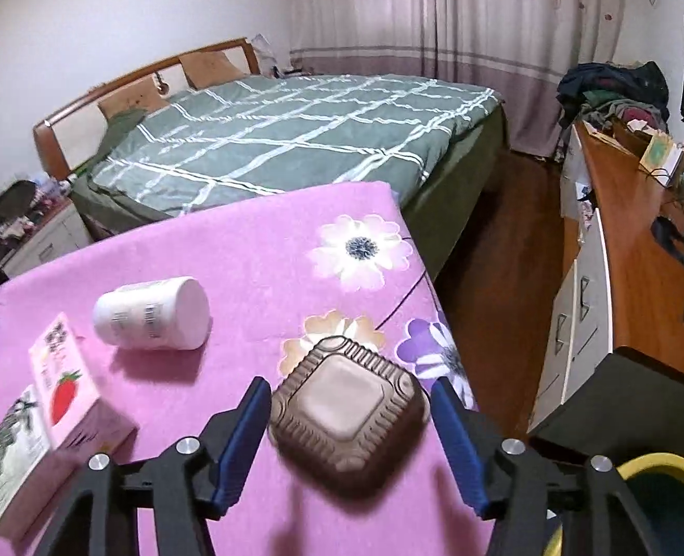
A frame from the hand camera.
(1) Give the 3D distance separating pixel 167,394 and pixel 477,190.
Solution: ~1.311 metres
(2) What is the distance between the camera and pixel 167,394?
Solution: ~0.174 metres
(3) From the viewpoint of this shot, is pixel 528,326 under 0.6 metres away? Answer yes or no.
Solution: no
